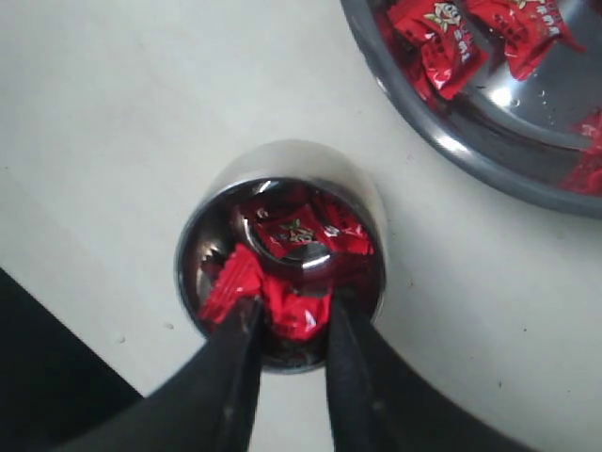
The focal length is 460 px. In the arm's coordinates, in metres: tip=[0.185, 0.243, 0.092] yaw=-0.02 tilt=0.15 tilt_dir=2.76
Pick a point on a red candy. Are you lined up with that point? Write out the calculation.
Red candy: at (299, 309)
Spot straight below the gripper: (297, 329)
Offset right in the image ≈ 0.001 m
Offset up in the image ≈ 0.008 m
Image right, in the arm's axes = (cos(yaw), sin(yaw)) = (cos(-0.02), sin(-0.02)) = (1.000, -0.020)
Image up, in the arm's axes = (-sin(yaw), cos(yaw)) = (0.020, 1.000)
Move = offset right · image right + offset up · image up = 0.001 · (1.000, -0.020) + 0.008 · (0.020, 1.000) = (0.001, 0.008) m
Target = tip + move = (0.185, 0.243) + (0.001, 0.008) = (0.186, 0.251) m
Length of the move = √(0.001² + 0.008²) = 0.008 m
Lined up (within 0.02 m)? 0.008 < 0.02, so yes
